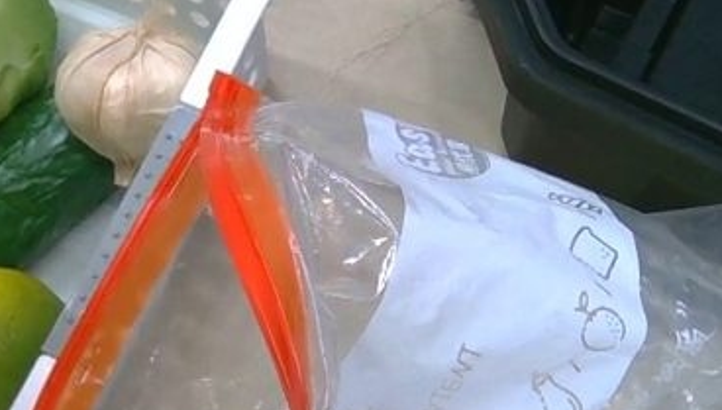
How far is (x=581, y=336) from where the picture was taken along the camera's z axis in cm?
16.2

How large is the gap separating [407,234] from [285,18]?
0.212m

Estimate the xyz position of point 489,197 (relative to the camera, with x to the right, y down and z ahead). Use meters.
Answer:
(0.026, -0.002, 0.174)

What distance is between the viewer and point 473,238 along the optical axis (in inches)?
6.32

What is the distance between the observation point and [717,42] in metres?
0.337

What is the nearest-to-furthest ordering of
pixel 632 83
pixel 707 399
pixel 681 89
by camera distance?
1. pixel 707 399
2. pixel 632 83
3. pixel 681 89

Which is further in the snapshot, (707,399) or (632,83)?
(632,83)

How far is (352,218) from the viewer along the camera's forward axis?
0.156 metres

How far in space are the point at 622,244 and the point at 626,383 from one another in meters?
0.028

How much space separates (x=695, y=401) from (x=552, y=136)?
0.386 feet

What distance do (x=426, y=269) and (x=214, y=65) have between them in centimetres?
12.0

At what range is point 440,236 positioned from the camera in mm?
158

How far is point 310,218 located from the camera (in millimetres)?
151

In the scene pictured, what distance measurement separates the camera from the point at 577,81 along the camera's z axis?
22.1 cm

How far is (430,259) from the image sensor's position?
0.511ft

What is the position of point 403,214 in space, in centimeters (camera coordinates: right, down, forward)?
(0.8, 0.2, 15.9)

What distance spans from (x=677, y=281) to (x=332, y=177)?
74mm

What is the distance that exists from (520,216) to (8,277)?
15.4 cm

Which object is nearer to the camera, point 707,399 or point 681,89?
point 707,399

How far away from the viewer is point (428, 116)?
332 mm

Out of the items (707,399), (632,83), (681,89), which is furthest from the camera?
(681,89)

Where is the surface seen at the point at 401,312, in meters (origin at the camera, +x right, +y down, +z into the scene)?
(0.007, 0.019, 0.152)
